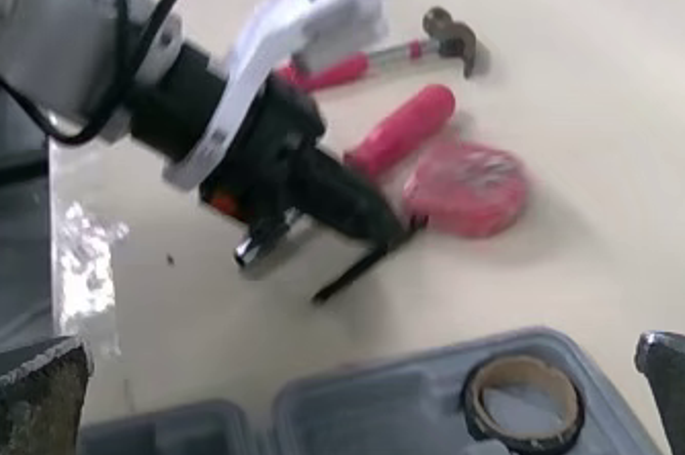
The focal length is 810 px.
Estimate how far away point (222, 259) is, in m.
0.391
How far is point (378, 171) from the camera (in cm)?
42.7
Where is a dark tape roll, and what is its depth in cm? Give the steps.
Pixel: (517, 369)
Edges: (469, 381), (579, 430)
Size in the image = sqrt((579 - 469)^2 + (430 - 381)^2) = 120 px
True size: about 4.3 cm
Depth = focal length * true size / size in the image = 810 * 4.3 / 120 = 29.0 cm
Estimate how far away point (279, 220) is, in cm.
36.0
